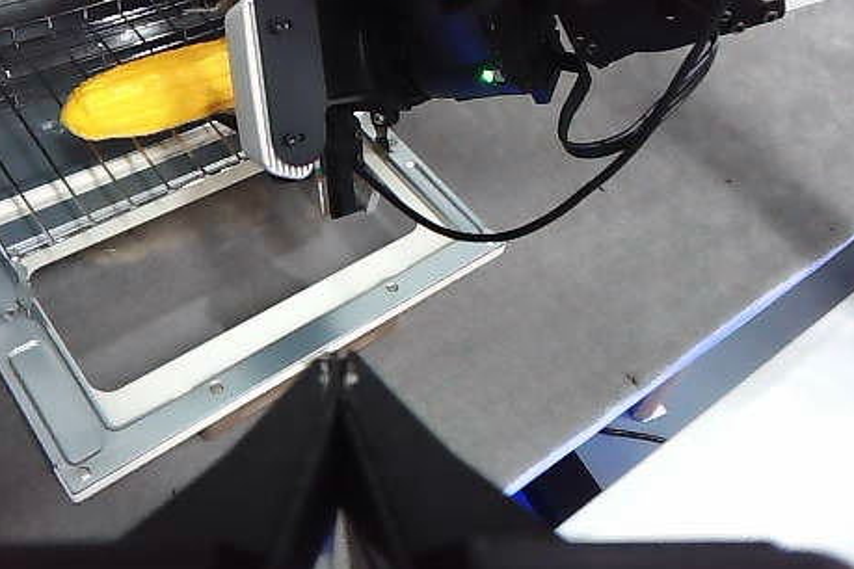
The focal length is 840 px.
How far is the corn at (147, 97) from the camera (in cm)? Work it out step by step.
Real size ≈ 4.2 cm
Endpoints: (137, 57), (157, 135)
Size in the image = √((157 - 137)² + (135 - 57)²) = 81 px
Depth = focal length · real size / size in the image = 840 · 4.2 / 81 = 43.6 cm
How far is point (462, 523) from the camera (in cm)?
8.0
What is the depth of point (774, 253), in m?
0.611
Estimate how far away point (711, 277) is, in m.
0.586
